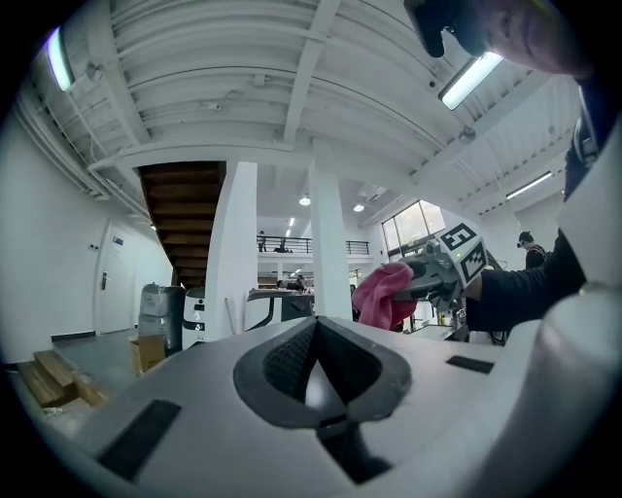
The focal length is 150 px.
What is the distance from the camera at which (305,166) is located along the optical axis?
153.6 cm

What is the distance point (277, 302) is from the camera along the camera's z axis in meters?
1.320

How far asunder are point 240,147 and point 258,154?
0.622 feet

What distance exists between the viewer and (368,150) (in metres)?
1.612

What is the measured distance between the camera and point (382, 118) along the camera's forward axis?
1.181m

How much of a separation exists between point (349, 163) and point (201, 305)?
2428 mm

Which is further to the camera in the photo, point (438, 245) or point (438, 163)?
point (438, 163)

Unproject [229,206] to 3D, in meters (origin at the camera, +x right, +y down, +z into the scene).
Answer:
(-0.806, -0.363, 1.261)

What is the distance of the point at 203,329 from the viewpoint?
4.404 feet

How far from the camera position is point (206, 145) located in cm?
108.6

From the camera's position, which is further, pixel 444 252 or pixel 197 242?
pixel 197 242

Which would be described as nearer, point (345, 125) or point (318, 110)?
point (318, 110)

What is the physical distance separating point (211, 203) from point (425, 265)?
2.374m

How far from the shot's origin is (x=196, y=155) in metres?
1.153

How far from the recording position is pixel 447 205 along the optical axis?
237.1 centimetres

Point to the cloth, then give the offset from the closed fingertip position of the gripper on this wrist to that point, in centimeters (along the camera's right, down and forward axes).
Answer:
(382, 296), offset (10.4, 3.2, 11.4)

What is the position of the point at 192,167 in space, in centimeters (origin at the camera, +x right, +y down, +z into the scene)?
(-150.7, -95.5, 138.5)

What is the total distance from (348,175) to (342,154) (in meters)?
0.261
